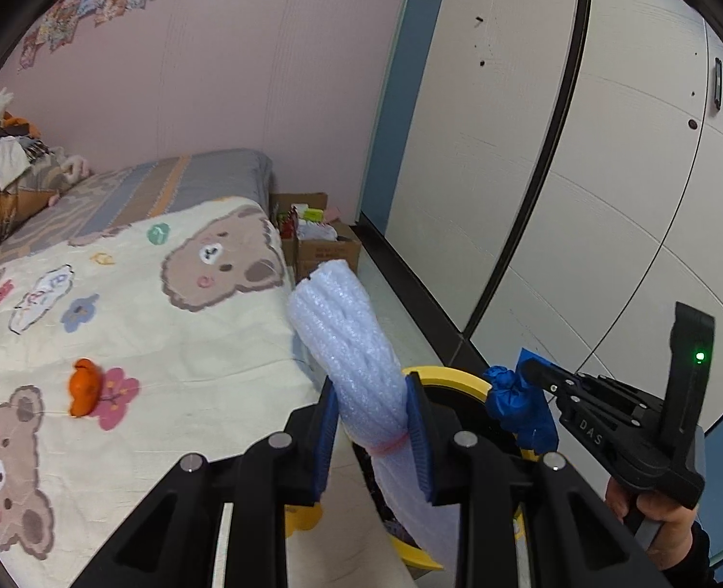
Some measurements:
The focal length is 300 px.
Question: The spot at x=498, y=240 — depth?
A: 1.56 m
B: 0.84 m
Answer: B

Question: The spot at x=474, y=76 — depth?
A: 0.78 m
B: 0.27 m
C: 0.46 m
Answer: A

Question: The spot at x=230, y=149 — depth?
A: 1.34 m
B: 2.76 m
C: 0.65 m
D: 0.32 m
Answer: A

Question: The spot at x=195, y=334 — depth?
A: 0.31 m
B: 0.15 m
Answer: A

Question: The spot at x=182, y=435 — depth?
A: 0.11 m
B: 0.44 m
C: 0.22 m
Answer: C

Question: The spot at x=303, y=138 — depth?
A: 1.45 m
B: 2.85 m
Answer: A

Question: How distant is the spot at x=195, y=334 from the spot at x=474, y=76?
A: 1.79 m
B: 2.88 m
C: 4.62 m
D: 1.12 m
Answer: D

